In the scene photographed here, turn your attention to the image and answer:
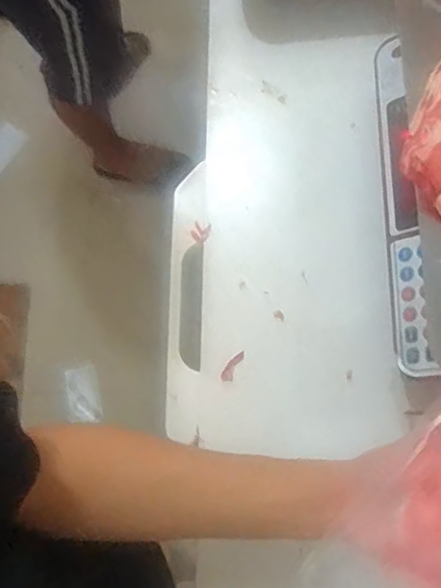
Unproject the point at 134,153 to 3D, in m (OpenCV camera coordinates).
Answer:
(-0.262, -0.437, 1.802)

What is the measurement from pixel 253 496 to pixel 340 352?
0.174m

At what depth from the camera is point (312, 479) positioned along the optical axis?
41.7 cm

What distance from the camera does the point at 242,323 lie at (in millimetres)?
555

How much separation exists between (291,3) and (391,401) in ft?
1.438

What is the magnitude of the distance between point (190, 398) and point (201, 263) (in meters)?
0.139

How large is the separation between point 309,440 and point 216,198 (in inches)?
10.65

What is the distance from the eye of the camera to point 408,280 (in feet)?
1.639

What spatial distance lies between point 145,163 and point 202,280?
4.371ft

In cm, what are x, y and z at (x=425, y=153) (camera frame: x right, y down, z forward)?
(15.3, -10.3, 40.3)

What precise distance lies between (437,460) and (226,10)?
525mm

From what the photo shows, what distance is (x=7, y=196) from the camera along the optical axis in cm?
189.5

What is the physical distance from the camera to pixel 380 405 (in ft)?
1.710

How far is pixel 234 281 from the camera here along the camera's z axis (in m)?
0.567

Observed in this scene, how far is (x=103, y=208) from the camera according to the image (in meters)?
1.918

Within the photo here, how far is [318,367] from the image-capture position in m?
0.539

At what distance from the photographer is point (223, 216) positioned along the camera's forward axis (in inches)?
23.47

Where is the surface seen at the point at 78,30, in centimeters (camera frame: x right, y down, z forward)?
(-27.3, -51.4, 113.8)
